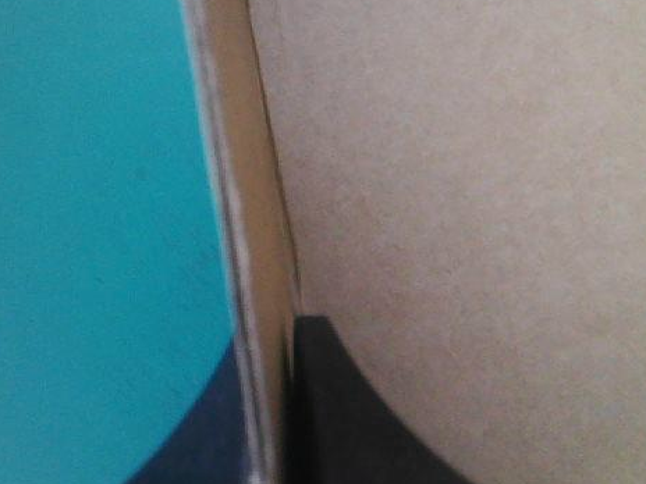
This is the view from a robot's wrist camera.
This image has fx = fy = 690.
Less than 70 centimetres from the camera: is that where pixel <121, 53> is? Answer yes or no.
yes
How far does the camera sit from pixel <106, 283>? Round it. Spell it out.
thirty-four centimetres
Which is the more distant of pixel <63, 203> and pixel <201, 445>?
pixel <63, 203>
